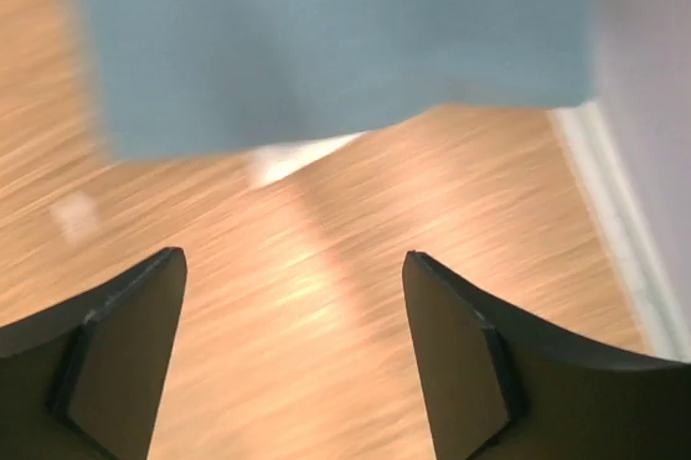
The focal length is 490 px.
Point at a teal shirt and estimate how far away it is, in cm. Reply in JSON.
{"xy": [324, 15], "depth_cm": 26.8}
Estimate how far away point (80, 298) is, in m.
0.10
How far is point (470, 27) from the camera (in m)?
0.27
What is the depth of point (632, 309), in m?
0.32
